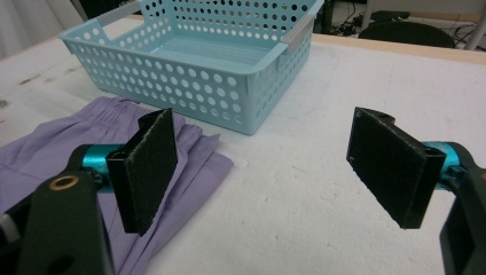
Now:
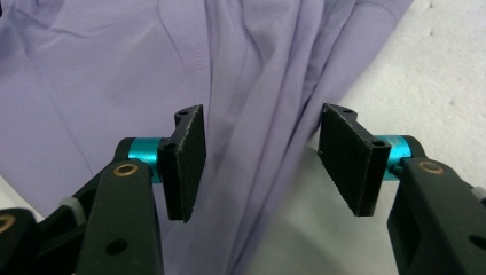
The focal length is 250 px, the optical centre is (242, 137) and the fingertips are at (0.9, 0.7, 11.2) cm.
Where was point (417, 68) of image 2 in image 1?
[231, 201]
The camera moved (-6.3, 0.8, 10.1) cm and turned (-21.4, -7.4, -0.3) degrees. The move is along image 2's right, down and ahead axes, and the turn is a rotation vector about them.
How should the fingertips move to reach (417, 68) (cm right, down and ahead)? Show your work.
Same point in image 1: (231, 201)
Lens distortion: small
Corrected for the turn = (231, 201) rotated by (21.4, 7.4, 0.3) degrees = (264, 106)
Parallax in x = 264 - 417 = -153 px
Pixels from centre = 264 - 242 = 22 px
Depth = (focal length · move right - pixels from centre · move ahead) / parallax = (250 · (-6.3) - 22 · 10.1) / (-153) = (-1575 - 222.2) / (-153) = -1797.2 / (-153) = 11.7 cm
Right of the camera = (x - centre x) · depth / focal length = (417 - 242) · 11.7 / 250 = 8.2 cm
Down from the camera = (y - centre y) · depth / focal length = (68 - 137) · 11.7 / 250 = -3.2 cm
Offset = (right, down, depth) - fingertips = (8.2, -3.2, 11.7) - (0.9, 0.7, 11.2) = (7.3, -3.9, 0.5) cm
Between the fingers? no
